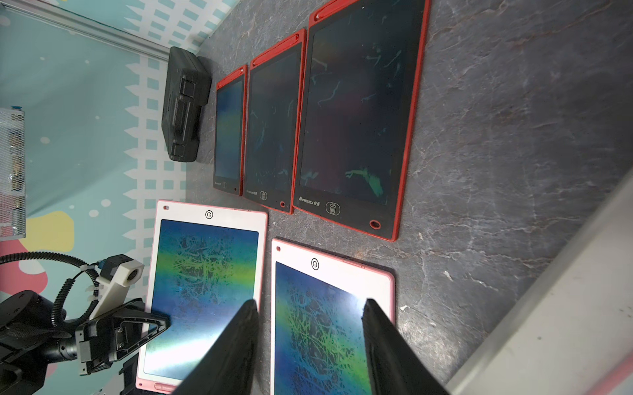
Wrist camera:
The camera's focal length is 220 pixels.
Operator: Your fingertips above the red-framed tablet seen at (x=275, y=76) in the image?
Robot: no
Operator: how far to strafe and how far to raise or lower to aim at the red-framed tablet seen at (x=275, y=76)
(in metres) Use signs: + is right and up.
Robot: -0.055, +0.085
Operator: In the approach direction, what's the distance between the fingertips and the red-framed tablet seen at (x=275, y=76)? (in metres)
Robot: 0.299
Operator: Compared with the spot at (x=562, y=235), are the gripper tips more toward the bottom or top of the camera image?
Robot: bottom
